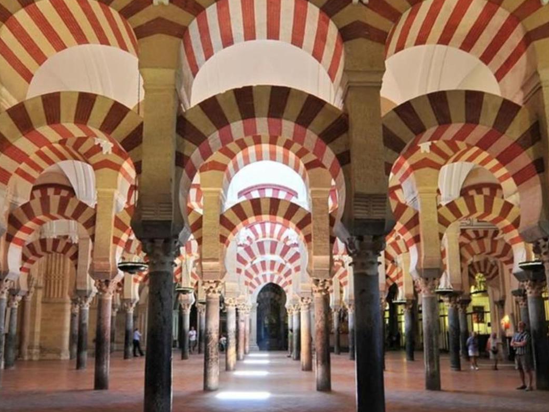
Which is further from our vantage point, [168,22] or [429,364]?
[429,364]

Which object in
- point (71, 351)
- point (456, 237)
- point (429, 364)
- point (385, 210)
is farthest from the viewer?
point (71, 351)

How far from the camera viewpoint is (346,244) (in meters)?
6.12

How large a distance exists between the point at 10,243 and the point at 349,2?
737 centimetres

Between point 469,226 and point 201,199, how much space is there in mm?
7375

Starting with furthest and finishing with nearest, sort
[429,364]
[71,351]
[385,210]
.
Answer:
[71,351] > [429,364] > [385,210]

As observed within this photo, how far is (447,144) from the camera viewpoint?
985 centimetres

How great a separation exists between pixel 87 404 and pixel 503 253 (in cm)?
1144

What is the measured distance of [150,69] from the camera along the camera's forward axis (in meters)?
6.18

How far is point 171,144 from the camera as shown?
6014mm

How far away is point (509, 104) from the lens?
6.29 meters

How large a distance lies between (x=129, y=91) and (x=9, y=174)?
3597 millimetres

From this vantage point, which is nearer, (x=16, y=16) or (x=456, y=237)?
(x=16, y=16)

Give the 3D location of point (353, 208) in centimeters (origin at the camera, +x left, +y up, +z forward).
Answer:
(-78, -3, 593)

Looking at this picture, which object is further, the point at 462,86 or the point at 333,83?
the point at 462,86

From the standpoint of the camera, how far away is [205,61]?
7.23 m

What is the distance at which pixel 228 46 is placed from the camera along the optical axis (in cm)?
738

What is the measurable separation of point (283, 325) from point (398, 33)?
2416 centimetres

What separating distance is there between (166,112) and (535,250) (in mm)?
4069

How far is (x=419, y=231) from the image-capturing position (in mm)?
10282

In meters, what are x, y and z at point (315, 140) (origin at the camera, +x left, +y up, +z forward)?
(-0.44, 0.71, 6.50)

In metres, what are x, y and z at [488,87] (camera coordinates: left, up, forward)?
(-3.44, 1.90, 9.69)

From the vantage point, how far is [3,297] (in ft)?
33.3
